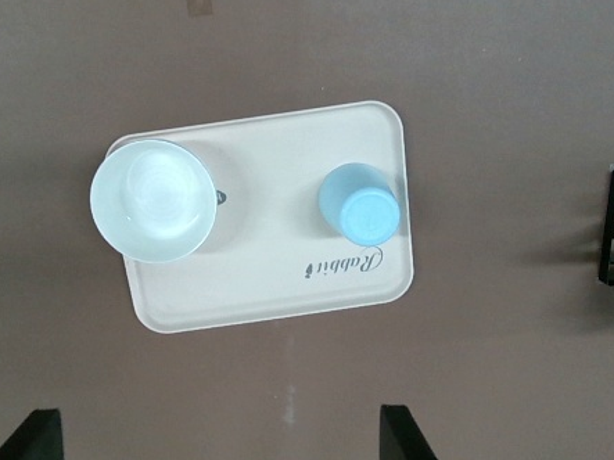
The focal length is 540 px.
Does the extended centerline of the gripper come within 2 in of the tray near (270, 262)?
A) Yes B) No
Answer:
A) Yes
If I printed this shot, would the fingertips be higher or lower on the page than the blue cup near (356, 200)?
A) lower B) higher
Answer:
A) lower
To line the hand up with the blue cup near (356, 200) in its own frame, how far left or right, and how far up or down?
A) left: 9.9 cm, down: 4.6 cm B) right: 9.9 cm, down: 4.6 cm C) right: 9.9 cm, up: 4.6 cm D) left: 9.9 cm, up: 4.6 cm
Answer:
C) right: 9.9 cm, up: 4.6 cm
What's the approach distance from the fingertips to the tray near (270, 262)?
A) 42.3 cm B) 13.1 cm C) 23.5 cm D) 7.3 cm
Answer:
A) 42.3 cm
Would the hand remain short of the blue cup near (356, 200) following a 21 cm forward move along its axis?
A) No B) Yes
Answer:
B) Yes
